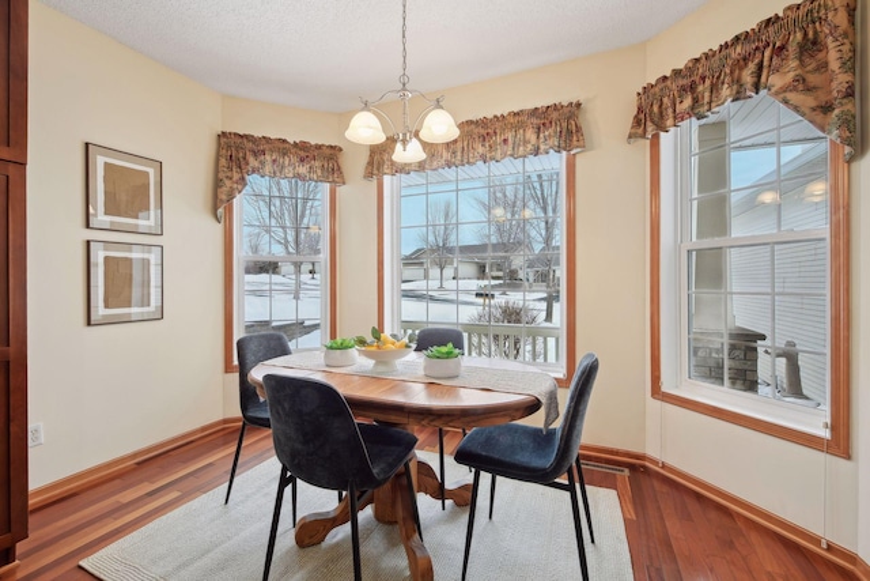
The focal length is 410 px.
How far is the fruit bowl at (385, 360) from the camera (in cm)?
200.0
